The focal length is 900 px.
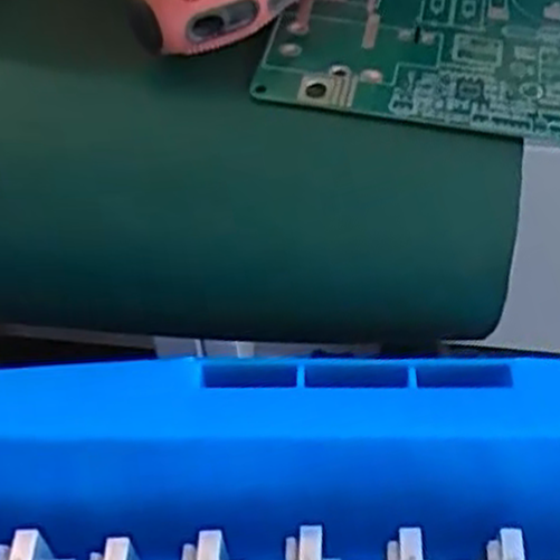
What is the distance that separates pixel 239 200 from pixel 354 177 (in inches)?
1.75

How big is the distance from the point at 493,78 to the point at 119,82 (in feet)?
0.435

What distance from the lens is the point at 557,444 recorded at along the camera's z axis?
295mm

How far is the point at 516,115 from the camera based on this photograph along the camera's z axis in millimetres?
298

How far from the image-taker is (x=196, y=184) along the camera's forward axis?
33.2 cm

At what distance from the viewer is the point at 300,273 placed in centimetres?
33.6

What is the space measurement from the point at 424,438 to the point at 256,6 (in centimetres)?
15.8

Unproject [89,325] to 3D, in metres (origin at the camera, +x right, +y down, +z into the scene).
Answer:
(-0.074, 0.018, 0.362)

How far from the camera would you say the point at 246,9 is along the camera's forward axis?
0.306 meters

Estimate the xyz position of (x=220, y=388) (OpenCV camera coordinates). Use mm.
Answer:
(-20, 37, 312)

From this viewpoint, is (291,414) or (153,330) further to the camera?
(153,330)

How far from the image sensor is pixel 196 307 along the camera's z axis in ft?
1.148

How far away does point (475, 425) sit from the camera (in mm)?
299

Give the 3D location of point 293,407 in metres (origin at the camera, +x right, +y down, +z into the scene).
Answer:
(0.005, 0.043, 0.306)

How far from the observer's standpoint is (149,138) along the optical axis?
1.075ft

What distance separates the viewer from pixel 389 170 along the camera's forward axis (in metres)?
0.310

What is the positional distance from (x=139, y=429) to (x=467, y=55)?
0.566 ft

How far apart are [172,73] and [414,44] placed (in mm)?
87

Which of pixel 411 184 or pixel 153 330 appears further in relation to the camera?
pixel 153 330

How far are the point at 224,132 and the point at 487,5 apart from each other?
11.4cm

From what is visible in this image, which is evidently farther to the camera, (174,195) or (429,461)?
(174,195)
